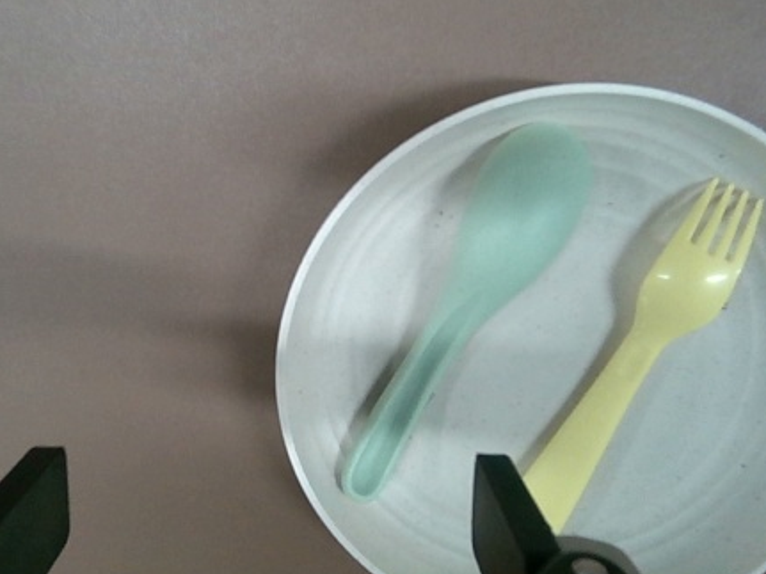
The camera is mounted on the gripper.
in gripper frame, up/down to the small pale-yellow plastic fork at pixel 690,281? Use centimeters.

Up 3.9 cm

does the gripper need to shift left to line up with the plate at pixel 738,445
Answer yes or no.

No

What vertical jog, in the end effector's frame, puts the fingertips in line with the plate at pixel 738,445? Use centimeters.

Down 2.5 cm

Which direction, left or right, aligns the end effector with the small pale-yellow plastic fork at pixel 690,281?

Right

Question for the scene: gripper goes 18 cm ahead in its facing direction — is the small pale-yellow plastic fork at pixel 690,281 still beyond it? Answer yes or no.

No

